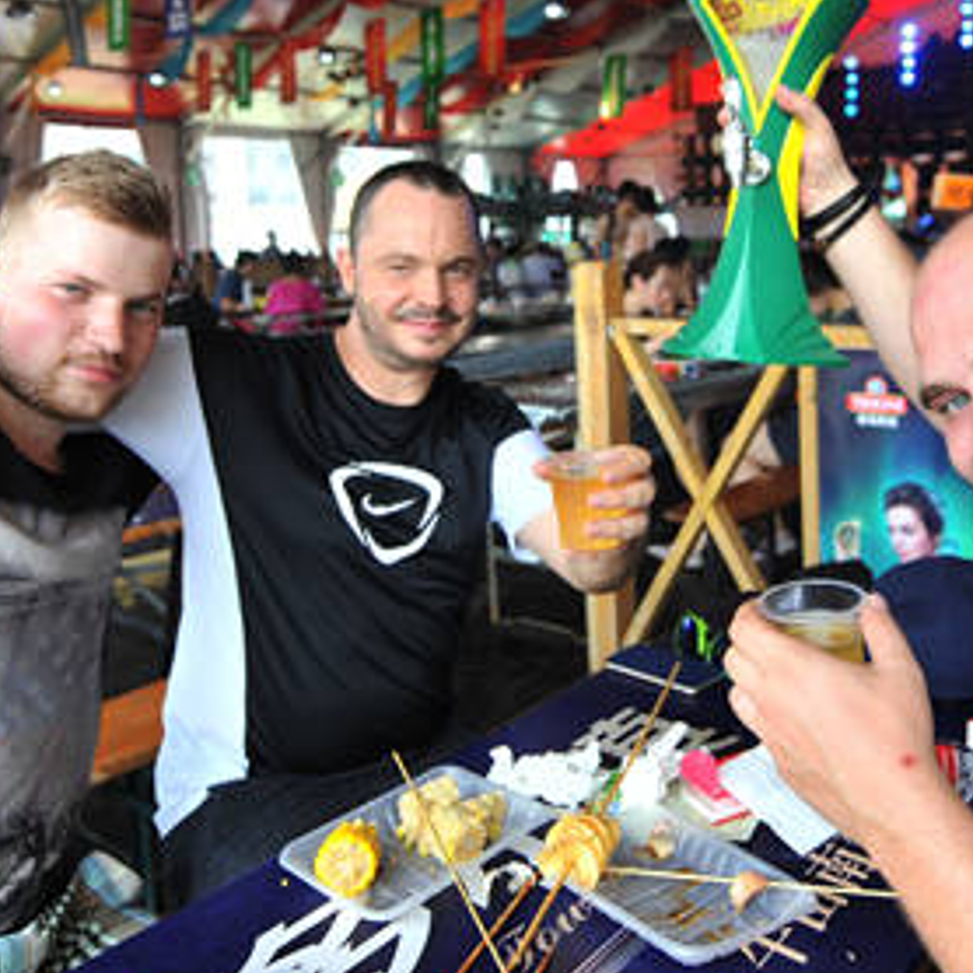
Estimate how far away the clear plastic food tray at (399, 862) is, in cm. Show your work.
Edge pixels: (278, 858), (550, 810)
Real span ~ 37.8 cm
Span in pixels = sqrt((550 - 278)**2 + (858 - 810)**2) = 276 px
Focal length ~ 1060 px
Depth = focal length * real span / span in pixels = 1060 * 37.8 / 276 = 145.2 cm
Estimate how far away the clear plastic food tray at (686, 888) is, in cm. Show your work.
Edge pixels: (622, 817), (799, 921)
Real span ~ 26.0 cm
Span in pixels = sqrt((799 - 622)**2 + (921 - 817)**2) = 205 px
Depth = focal length * real span / span in pixels = 1060 * 26.0 / 205 = 134.4 cm
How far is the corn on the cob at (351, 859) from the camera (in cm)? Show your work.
Edge pixels: (347, 820), (347, 900)
Real span ~ 10.4 cm
Span in pixels = 900 - 820 = 80 px
Depth = focal length * real span / span in pixels = 1060 * 10.4 / 80 = 137.8 cm
